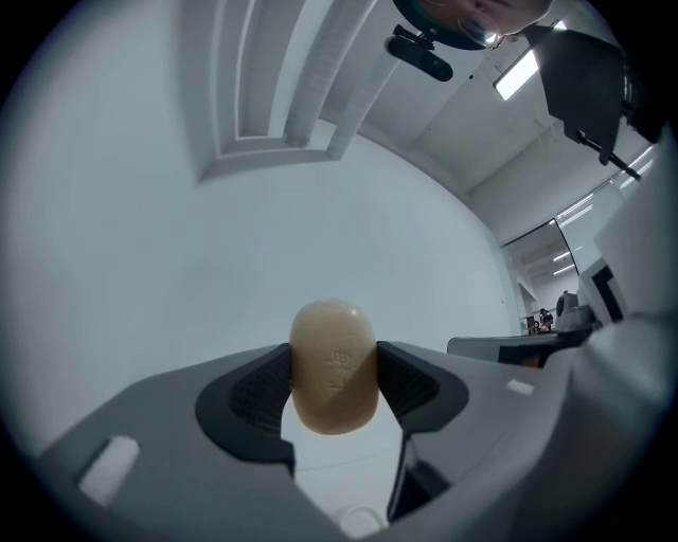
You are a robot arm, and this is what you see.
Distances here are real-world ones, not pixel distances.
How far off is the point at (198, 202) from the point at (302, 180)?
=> ~39.3 centimetres
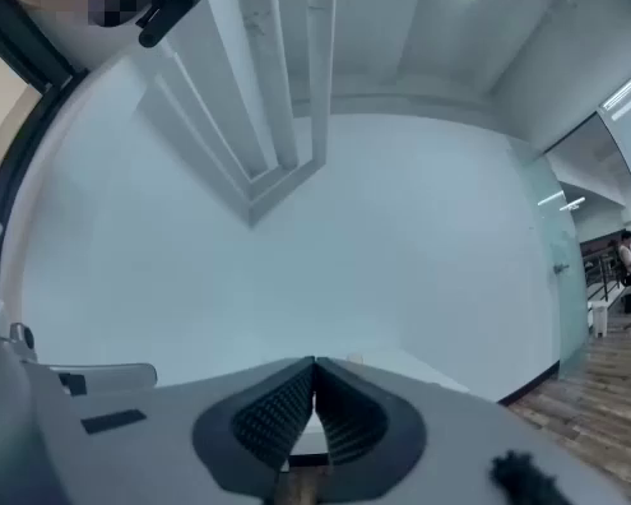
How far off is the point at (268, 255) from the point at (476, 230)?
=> ~144.4 centimetres
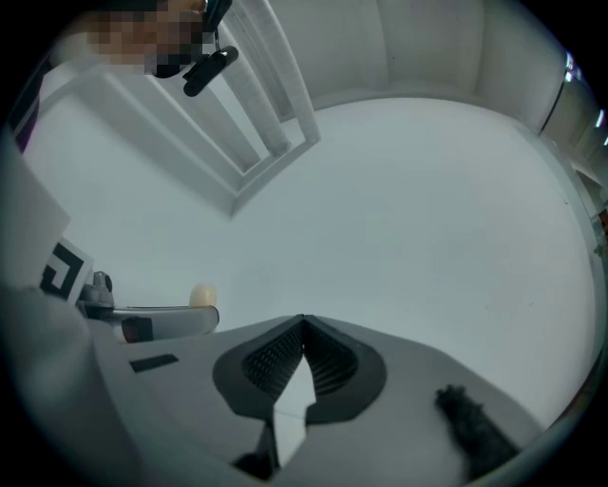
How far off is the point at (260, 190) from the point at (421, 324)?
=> ~85.6 centimetres
